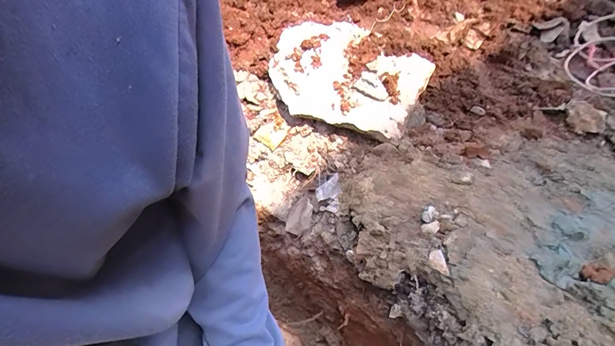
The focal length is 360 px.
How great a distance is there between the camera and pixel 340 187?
1.083m

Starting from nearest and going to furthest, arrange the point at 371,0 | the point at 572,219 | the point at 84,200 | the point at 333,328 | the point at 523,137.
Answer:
the point at 84,200 < the point at 572,219 < the point at 523,137 < the point at 333,328 < the point at 371,0

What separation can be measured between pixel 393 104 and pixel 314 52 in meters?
0.318

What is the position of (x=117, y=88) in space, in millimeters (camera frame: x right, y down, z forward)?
(-104, -46, 200)

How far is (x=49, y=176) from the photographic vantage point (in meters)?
0.175

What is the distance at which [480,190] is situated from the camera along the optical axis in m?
0.945

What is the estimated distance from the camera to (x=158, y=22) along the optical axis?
8.12 inches

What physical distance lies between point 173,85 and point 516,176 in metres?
1.017

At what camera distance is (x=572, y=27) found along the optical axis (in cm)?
138.7

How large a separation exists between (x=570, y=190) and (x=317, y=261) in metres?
0.725

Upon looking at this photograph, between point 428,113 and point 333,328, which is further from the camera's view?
point 333,328

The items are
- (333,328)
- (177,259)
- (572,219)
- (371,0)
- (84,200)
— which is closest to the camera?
(84,200)

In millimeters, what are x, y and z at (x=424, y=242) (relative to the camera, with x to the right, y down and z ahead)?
(268, 160, 838)

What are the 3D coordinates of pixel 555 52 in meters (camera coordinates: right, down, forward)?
(0.906, -0.441, 1.331)

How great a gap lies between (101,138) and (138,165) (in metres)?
0.027

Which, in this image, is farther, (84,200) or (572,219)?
(572,219)

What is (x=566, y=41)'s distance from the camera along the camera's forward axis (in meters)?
1.361

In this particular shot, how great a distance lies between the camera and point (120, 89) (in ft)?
0.660

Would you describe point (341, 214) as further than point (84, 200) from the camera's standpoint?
Yes

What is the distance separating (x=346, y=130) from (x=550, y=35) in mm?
826

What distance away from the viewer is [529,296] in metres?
0.740

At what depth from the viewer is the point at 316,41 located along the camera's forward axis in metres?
1.223

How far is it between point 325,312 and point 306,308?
9.6cm
